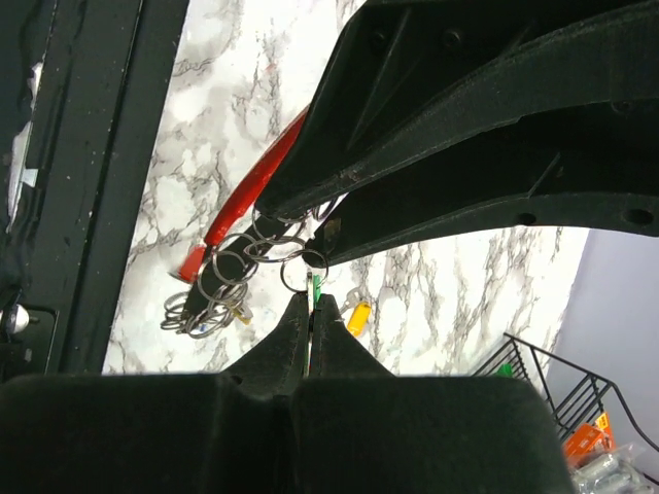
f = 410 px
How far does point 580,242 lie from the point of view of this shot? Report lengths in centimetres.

about 70.4 cm

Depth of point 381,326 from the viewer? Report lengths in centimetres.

about 54.7 cm

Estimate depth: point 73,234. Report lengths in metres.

about 0.377 m

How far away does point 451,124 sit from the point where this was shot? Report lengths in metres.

about 0.111 m

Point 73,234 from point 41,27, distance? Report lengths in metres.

about 0.179 m

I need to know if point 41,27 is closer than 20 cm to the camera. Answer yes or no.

no

